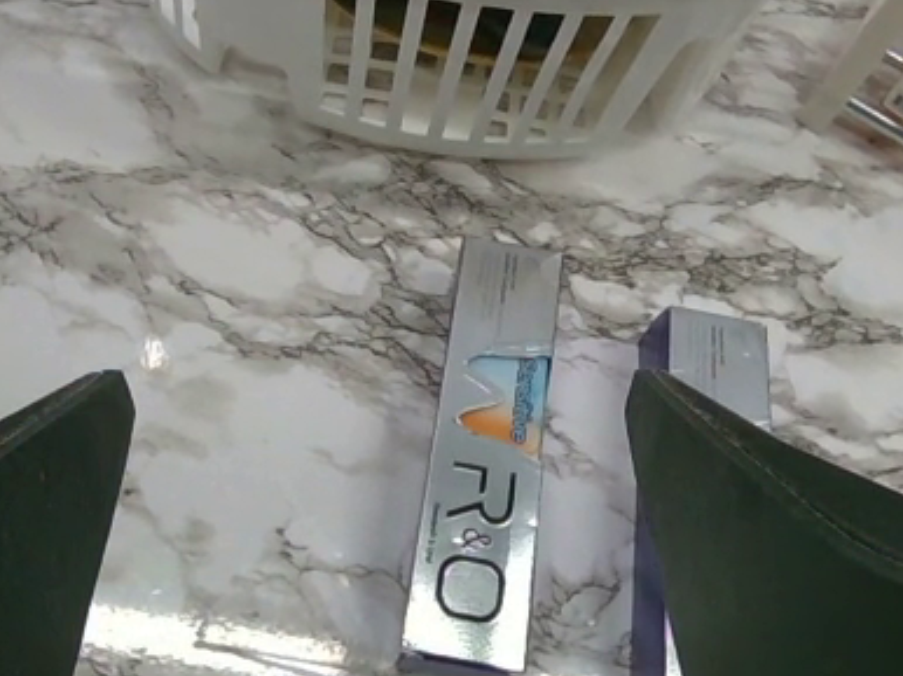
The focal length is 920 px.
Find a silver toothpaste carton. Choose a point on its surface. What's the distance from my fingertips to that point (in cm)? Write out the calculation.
Where the fingertips would meet: at (369, 393), depth: about 14.9 cm
Silver toothpaste carton: at (466, 618), depth: about 33.9 cm
Forward = object depth - fingertip depth = 33.9 - 14.9 = 19.0 cm
Right of the fingertips: about 2.8 cm
Down from the fingertips: about 10.8 cm
Straight-line distance = sqrt(forward^2 + right^2 + down^2) = sqrt(19.0^2 + 2.8^2 + 10.8^2) = 22.0 cm
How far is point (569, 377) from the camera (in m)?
0.442
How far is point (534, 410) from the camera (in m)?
0.388
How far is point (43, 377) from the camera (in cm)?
40.7
